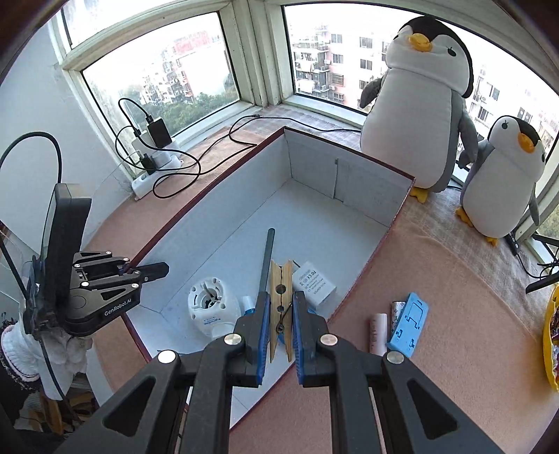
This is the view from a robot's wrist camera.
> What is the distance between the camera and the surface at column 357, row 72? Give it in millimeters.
351 millimeters
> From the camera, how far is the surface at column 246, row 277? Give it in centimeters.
27.5 centimeters
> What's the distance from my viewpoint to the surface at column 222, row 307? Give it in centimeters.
20.7 centimeters
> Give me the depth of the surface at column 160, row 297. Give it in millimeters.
251 millimeters
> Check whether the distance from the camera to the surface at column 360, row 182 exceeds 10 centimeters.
yes
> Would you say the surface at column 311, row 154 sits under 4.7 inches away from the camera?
no
